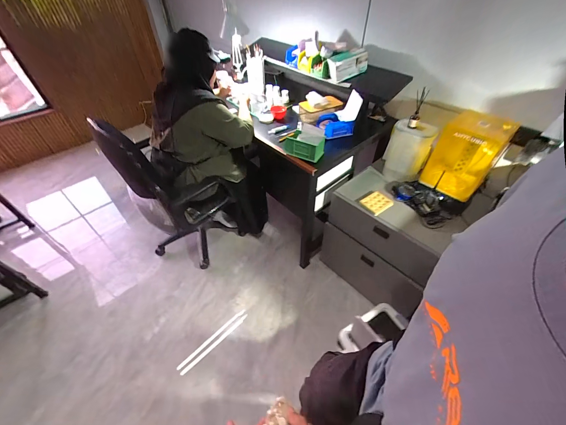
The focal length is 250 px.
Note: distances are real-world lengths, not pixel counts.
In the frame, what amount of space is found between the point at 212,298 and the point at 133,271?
1.776ft

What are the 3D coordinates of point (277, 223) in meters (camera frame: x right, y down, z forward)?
(-0.040, 0.081, 1.845)

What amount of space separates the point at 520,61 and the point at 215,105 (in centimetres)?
140.7

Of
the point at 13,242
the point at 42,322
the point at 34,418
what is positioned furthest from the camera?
the point at 13,242

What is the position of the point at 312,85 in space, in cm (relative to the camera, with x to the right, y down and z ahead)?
(17.8, -75.8, 148.1)

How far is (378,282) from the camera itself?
1210 mm

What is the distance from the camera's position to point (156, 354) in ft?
4.21

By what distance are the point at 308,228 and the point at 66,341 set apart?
1444 mm

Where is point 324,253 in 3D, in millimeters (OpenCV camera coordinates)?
(267, 264, 1604)

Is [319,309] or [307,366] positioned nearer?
[307,366]

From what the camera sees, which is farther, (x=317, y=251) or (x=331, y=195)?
(x=317, y=251)

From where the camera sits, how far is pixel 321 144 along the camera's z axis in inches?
42.63

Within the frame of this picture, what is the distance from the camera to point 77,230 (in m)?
2.03

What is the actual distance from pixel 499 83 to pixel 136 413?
2277mm

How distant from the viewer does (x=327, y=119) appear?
120.3cm

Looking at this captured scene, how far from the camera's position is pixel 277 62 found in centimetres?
142.2

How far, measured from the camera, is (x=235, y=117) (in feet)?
3.67

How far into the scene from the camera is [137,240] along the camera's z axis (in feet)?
5.74

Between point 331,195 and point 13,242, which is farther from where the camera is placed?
point 13,242

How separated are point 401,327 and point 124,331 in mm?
1391

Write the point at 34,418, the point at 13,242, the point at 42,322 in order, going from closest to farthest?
the point at 34,418
the point at 42,322
the point at 13,242

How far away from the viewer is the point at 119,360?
48.29 inches

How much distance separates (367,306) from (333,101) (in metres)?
1.16
